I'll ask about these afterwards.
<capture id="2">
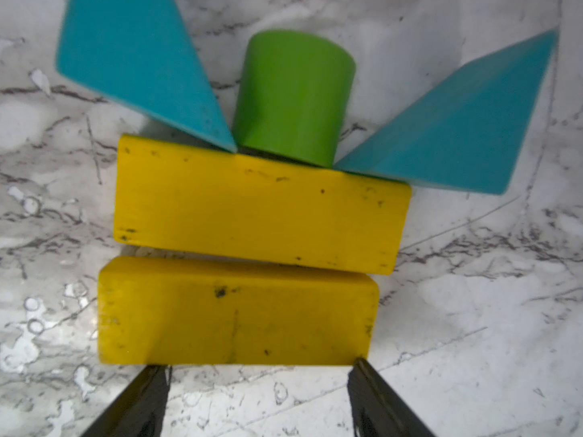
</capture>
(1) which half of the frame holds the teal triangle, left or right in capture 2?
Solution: right
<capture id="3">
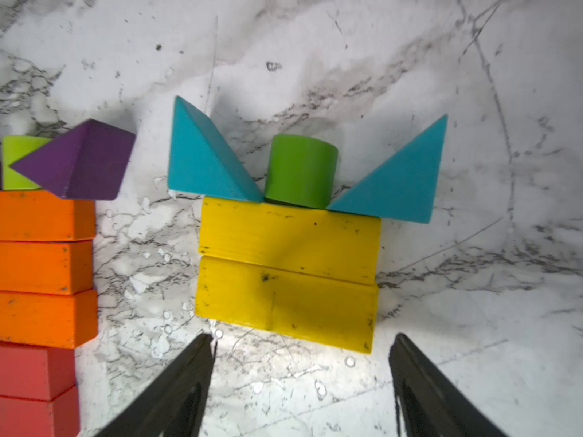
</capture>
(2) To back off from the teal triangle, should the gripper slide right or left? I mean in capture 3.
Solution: left
